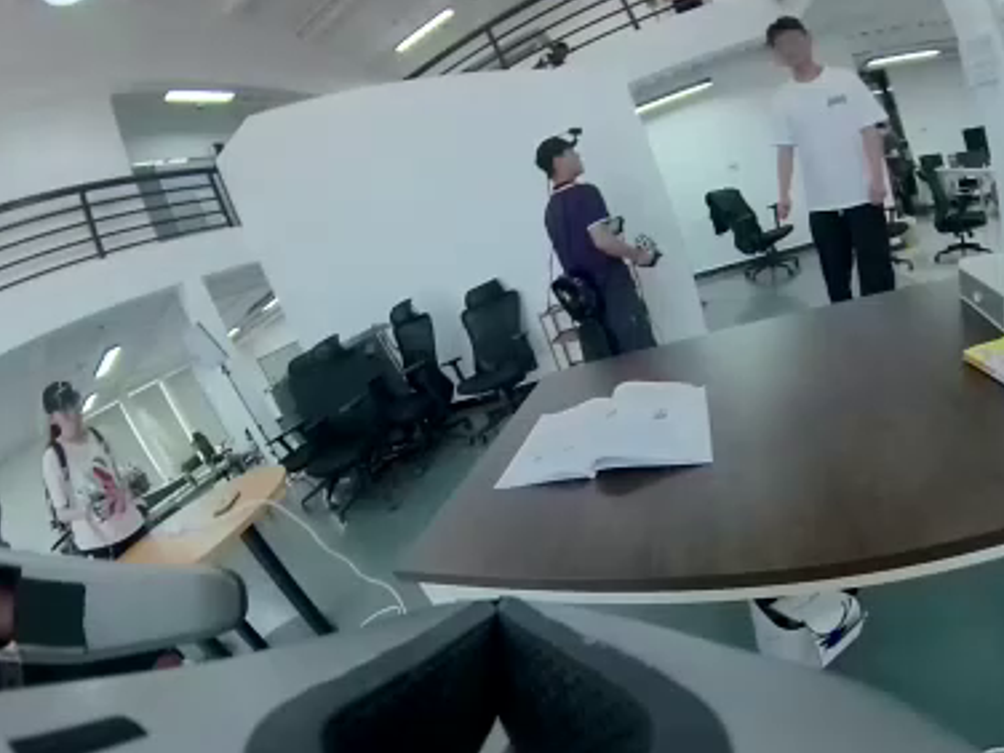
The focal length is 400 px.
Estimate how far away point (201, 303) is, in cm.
346.5
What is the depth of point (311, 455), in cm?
277.0
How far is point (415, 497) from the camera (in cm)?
260.3
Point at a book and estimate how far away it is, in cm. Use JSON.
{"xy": [615, 433], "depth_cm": 64.4}
